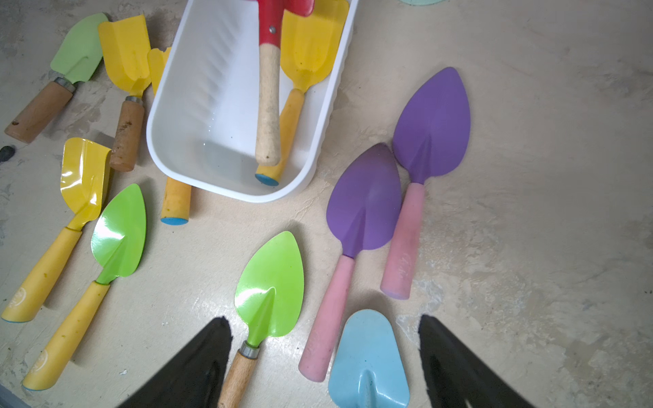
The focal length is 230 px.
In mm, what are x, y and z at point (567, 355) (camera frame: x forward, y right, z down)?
(207, 222, 130)

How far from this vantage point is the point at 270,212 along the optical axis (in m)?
0.26

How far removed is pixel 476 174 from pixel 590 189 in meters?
0.10

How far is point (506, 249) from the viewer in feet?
0.74

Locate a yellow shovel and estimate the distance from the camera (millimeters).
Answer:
[311,46], 266 millimeters

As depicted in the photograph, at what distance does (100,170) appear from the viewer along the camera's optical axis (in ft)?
0.93

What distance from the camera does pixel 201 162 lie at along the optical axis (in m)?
0.27

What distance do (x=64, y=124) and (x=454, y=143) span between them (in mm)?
502

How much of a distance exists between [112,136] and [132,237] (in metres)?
0.14

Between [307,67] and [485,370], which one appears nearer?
[485,370]

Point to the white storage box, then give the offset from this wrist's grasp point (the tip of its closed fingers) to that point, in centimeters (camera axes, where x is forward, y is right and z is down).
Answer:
[212,106], offset (18.6, -13.5, -16.0)

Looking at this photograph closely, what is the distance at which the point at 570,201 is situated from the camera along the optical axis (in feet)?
0.74

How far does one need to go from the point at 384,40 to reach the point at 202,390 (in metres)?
0.33

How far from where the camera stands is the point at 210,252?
0.27 meters

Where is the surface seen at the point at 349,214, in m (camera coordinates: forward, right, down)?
(0.248, 0.029, 0.013)

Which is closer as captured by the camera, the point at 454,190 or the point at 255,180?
the point at 454,190

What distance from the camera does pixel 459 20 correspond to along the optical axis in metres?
0.27

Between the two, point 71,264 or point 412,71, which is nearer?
point 412,71

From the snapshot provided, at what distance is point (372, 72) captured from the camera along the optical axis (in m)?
0.27
